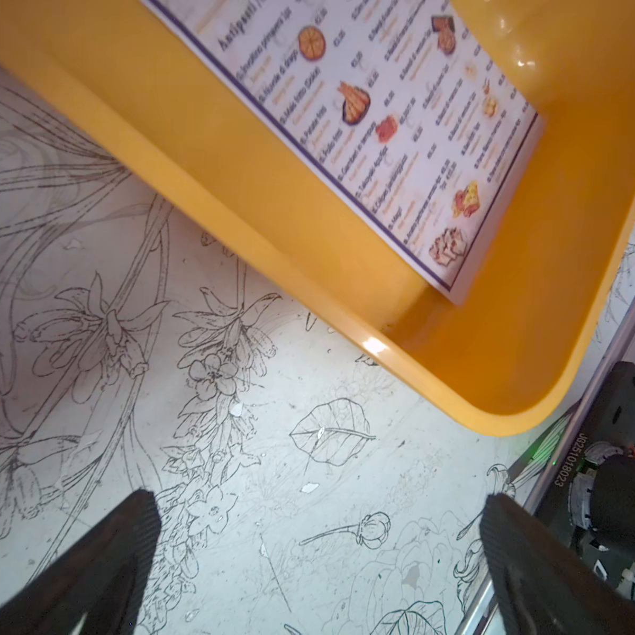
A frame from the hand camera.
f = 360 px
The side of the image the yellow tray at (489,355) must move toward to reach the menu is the left.
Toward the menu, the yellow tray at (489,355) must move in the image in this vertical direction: up.
